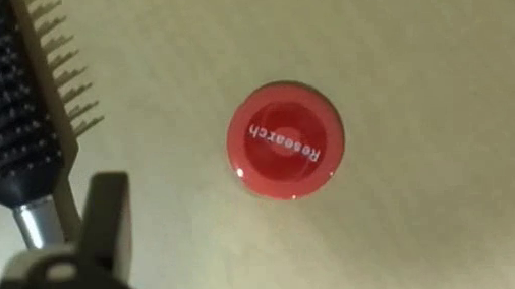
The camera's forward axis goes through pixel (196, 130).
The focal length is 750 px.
Prompt: What is the position of the red disc expressed in the camera frame? Axes: x forward, y right, z up. Answer in inches.
Response: [14.1, 1.7, 0.0]

